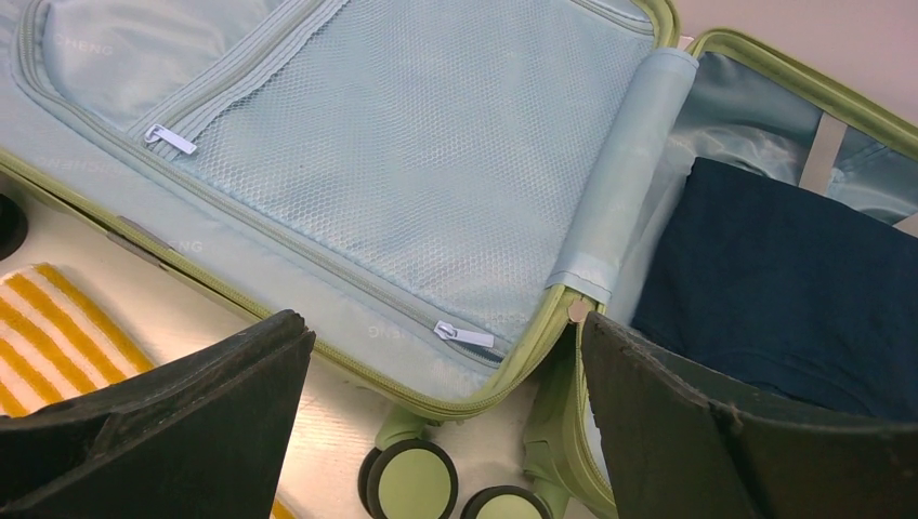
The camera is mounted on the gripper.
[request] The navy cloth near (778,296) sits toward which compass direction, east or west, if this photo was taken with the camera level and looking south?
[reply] west
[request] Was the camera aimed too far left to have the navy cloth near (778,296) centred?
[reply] yes
